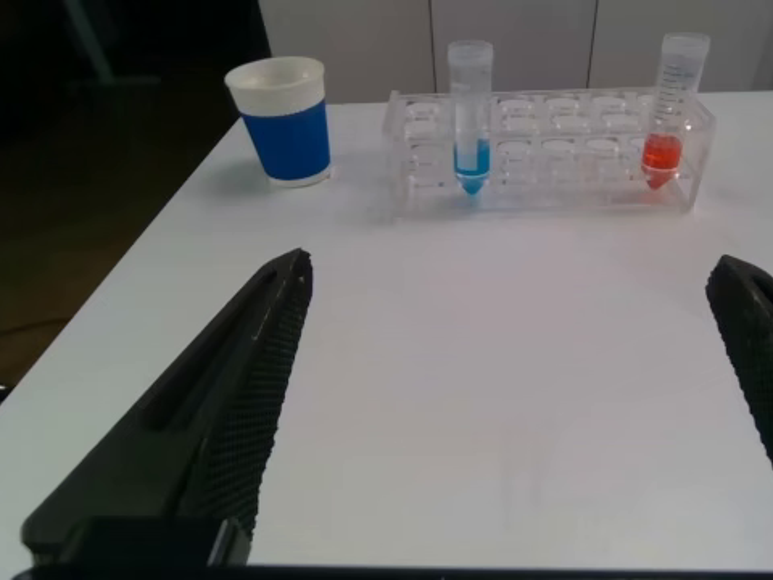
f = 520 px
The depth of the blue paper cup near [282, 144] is 42.8 centimetres.
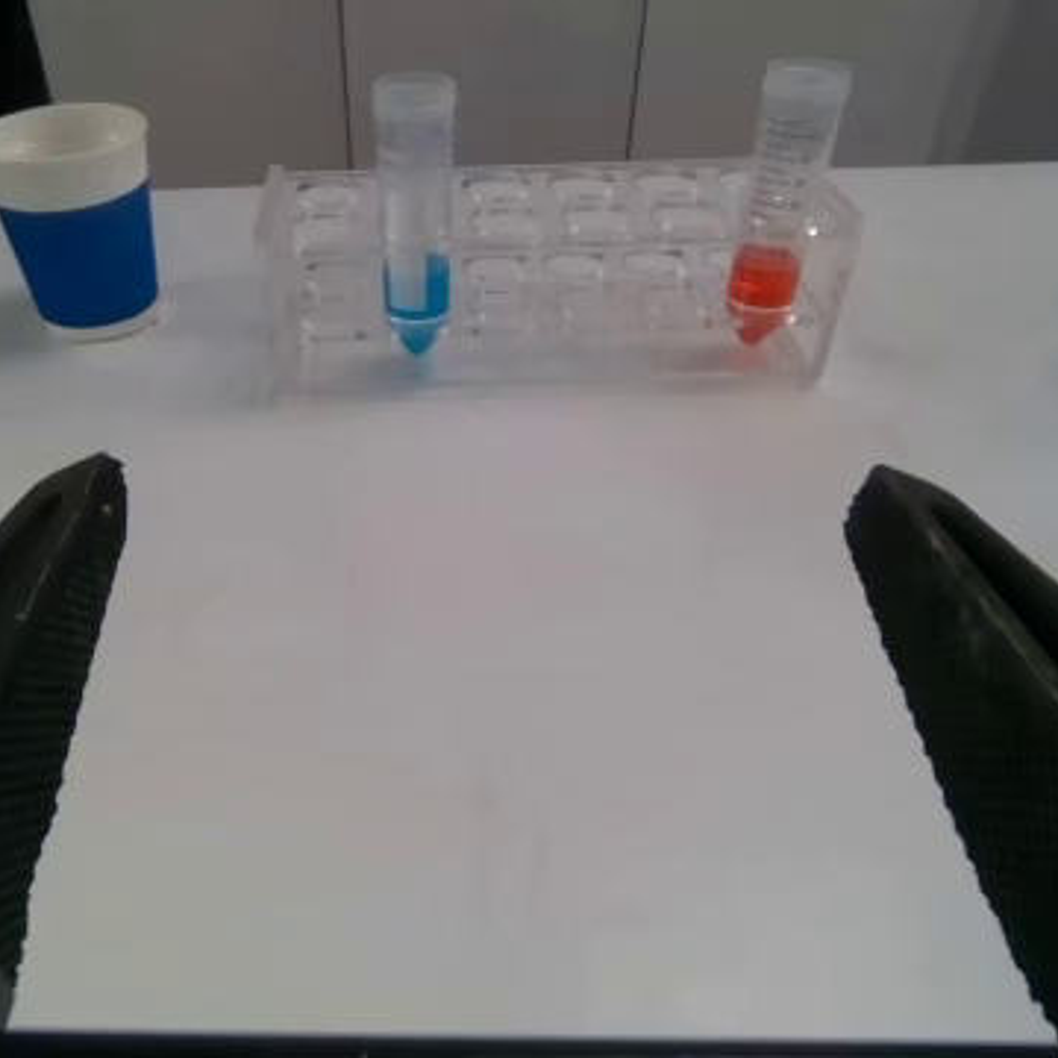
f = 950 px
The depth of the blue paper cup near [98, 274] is 43.6 centimetres.
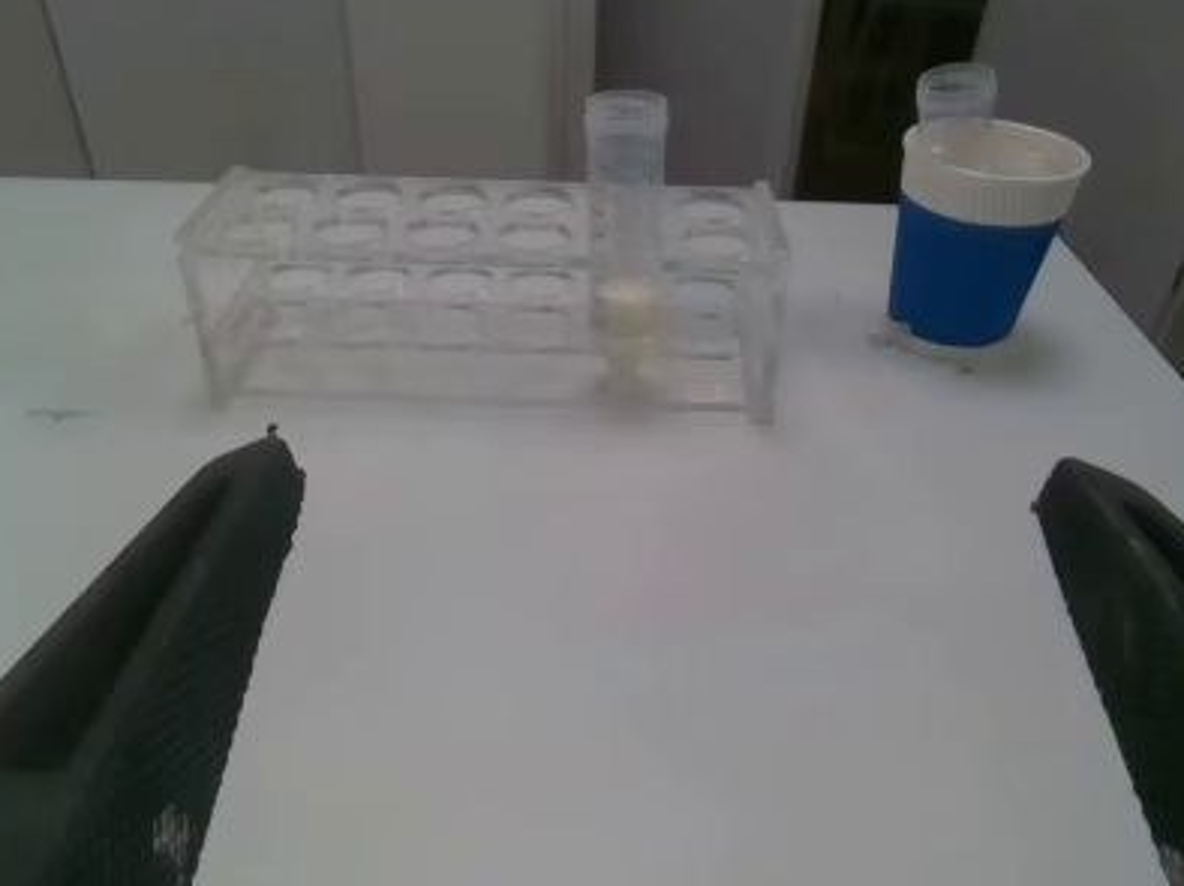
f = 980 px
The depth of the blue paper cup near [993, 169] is 43.0 centimetres.
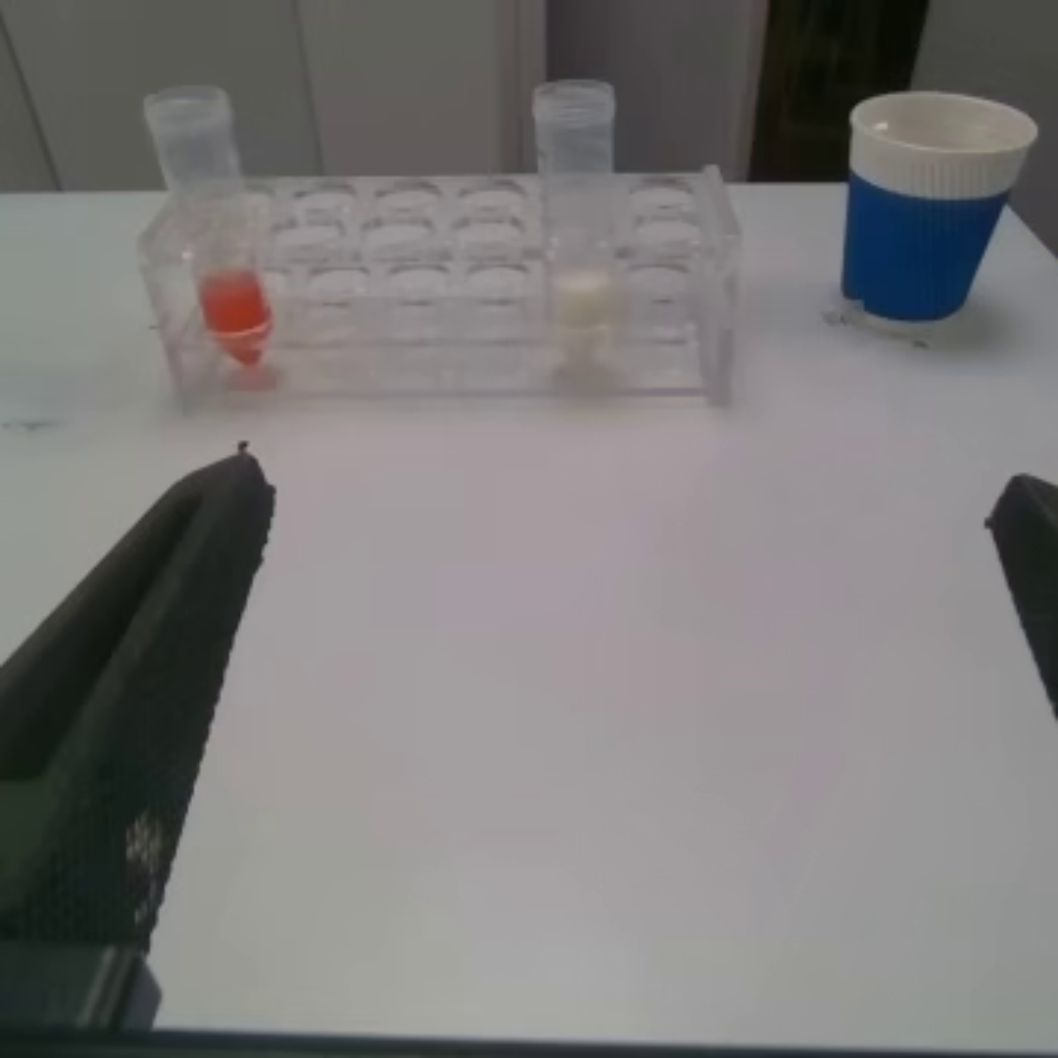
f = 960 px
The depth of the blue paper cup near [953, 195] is 39.9 centimetres.
